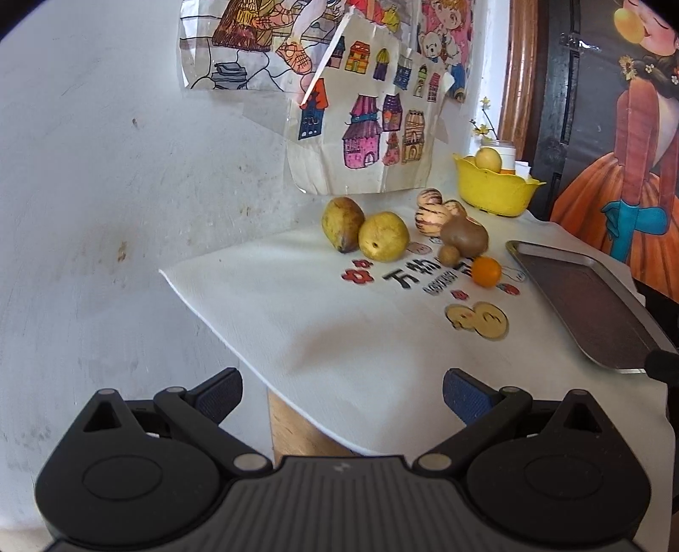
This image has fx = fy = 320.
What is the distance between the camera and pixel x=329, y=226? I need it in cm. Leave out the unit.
34.7
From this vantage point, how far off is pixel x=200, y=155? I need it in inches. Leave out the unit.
10.4
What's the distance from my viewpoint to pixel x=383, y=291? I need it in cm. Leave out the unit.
29.2
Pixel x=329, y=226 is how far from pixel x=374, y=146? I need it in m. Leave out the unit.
0.180
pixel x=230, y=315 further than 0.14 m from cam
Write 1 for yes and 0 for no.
1
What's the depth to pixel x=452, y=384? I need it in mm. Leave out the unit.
124
